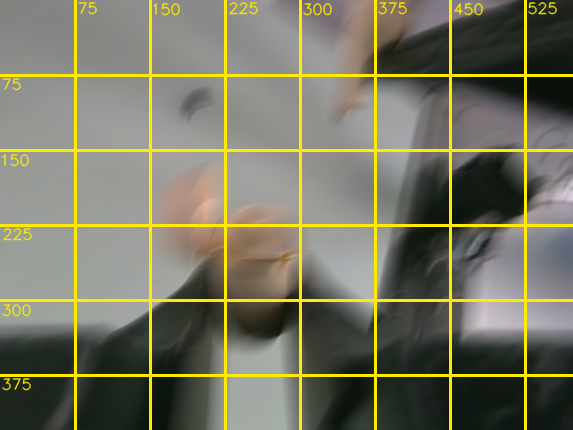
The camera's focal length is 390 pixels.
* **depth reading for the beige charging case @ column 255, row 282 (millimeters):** 97
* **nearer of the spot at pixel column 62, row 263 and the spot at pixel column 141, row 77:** spot at pixel column 62, row 263
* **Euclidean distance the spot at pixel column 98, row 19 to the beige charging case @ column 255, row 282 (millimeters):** 536
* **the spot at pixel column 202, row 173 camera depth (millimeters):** 104
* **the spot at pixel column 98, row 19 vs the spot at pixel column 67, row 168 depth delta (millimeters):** 108
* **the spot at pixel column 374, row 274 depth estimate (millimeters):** 491
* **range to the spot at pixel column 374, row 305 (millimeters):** 469
